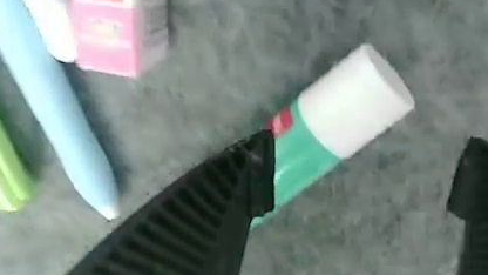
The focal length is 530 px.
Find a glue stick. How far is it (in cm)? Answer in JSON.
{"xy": [329, 120], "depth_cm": 12.7}
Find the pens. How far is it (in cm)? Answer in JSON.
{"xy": [6, 34], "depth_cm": 12.9}
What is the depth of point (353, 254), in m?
0.162
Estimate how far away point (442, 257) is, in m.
0.162
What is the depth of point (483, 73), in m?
0.138
